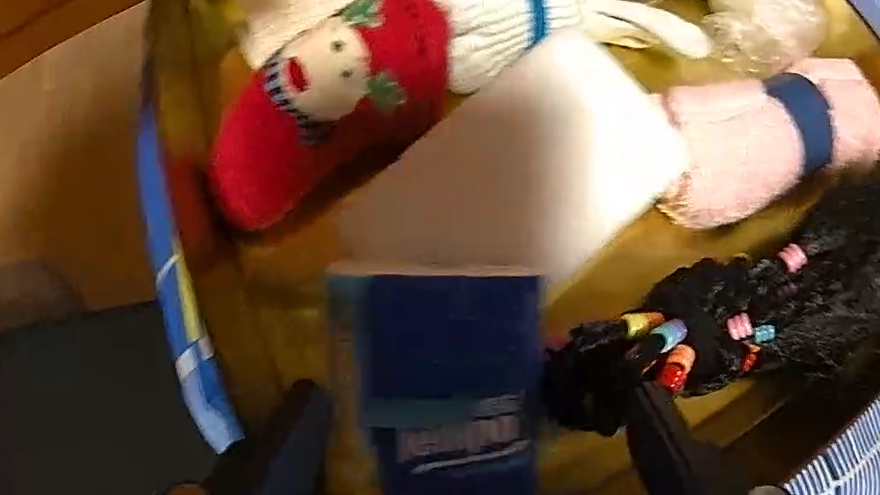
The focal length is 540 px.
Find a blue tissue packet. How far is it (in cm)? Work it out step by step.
Pixel: (454, 404)
Endpoints: (357, 410), (539, 412)
Apparent span = √((539 - 357)² + (412 - 410)²) = 182 px
Real span ≈ 4.3 cm
Distance from the camera = focal length × real span / apparent span = 540 × 4.3 / 182 = 12.8 cm
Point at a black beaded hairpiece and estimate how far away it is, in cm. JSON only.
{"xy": [816, 299], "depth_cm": 13.0}
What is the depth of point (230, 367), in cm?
11.3
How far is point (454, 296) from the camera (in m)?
0.121
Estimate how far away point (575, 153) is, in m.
0.148
